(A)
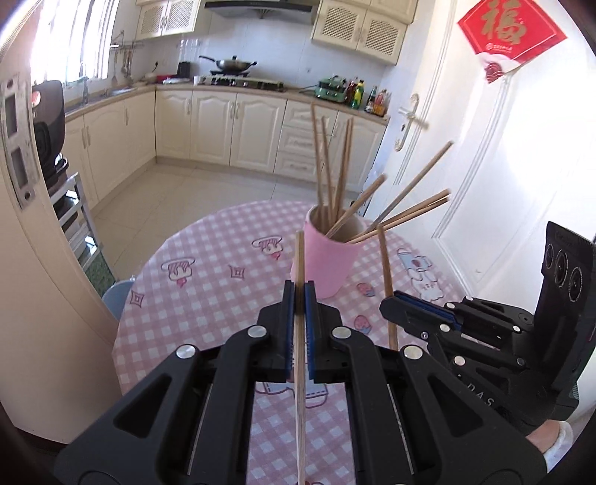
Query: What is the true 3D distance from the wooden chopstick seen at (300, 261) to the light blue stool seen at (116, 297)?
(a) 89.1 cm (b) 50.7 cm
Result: a
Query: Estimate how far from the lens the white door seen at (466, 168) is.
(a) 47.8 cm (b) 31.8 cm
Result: a
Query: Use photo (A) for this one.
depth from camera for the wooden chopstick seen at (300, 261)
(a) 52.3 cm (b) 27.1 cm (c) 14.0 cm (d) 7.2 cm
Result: c
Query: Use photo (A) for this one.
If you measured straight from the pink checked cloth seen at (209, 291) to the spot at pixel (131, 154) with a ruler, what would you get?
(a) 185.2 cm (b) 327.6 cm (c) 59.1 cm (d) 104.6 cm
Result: a
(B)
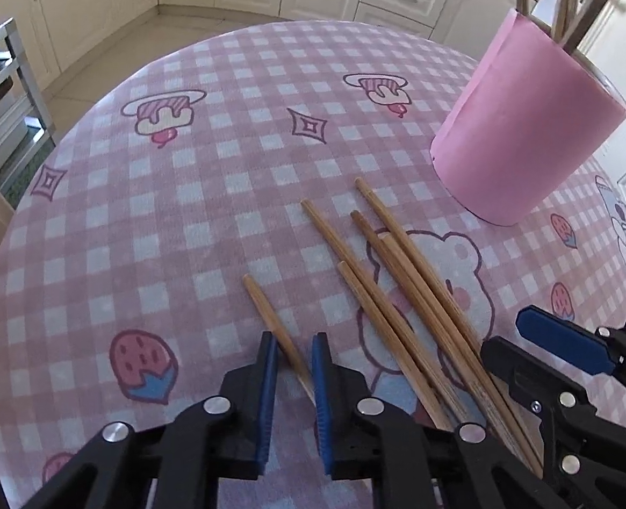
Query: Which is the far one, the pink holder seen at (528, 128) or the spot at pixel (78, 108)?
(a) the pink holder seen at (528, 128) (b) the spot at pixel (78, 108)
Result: b
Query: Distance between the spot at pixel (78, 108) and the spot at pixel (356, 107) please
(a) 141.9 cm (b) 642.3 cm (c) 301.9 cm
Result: a
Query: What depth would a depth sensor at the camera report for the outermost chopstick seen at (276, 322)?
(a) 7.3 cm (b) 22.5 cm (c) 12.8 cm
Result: c
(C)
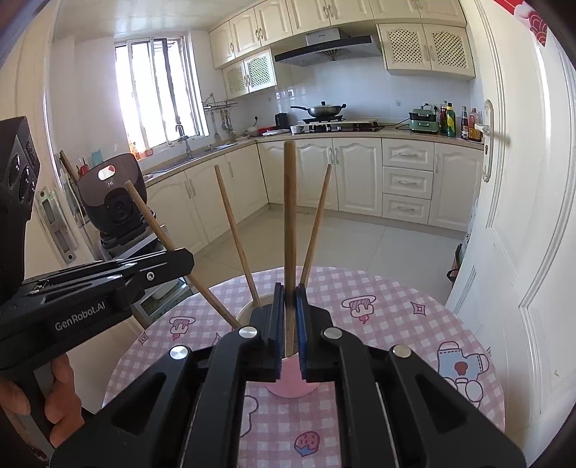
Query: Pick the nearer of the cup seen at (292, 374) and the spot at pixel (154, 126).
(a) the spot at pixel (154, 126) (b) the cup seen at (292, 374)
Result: b
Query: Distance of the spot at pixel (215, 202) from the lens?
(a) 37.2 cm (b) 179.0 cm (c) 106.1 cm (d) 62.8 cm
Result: b
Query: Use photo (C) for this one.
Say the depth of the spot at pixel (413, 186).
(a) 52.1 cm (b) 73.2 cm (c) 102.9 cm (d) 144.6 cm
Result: d
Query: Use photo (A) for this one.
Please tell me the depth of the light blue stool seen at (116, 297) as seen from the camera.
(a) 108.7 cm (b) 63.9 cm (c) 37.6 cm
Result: b
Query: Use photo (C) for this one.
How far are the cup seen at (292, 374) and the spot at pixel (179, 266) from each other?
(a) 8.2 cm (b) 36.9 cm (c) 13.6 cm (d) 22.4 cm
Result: c
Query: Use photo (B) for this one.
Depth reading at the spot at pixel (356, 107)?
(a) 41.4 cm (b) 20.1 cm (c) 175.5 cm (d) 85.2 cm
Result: b
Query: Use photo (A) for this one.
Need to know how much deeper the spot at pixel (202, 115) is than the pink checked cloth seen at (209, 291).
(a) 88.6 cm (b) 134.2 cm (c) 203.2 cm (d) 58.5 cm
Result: b
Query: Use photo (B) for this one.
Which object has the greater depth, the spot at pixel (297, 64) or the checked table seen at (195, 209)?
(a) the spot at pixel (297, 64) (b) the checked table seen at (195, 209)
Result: a
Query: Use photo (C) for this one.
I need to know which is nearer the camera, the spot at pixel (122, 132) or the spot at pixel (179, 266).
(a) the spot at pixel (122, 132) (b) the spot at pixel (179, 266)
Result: b
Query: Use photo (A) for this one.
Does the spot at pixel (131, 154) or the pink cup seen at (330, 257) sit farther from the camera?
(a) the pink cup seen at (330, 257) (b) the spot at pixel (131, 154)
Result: b
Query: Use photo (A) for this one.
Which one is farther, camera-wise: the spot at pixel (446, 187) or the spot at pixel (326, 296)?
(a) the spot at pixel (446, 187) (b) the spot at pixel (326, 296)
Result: a
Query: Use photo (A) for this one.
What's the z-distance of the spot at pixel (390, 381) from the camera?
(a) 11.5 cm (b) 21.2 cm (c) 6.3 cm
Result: c
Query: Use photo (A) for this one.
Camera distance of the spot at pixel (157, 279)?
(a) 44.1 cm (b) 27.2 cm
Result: b
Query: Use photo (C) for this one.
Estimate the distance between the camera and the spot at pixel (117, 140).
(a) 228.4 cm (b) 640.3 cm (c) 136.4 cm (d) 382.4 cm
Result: c
